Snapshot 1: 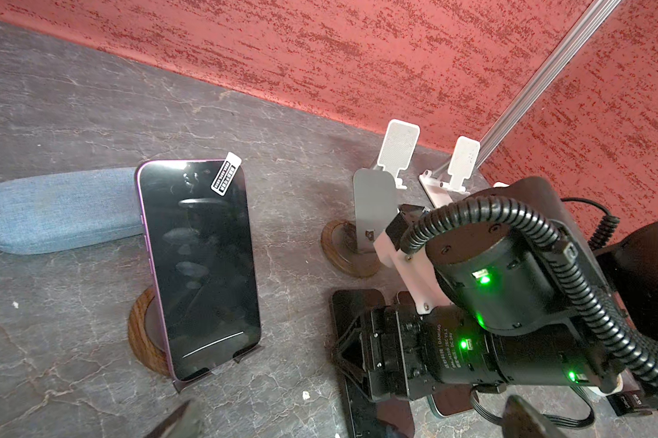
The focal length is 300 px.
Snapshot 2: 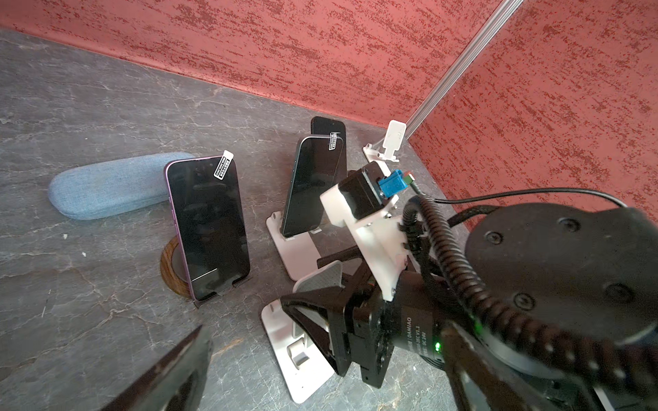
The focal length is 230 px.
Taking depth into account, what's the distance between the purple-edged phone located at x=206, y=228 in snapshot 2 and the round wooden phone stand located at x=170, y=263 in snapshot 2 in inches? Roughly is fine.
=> The distance is about 3 in.
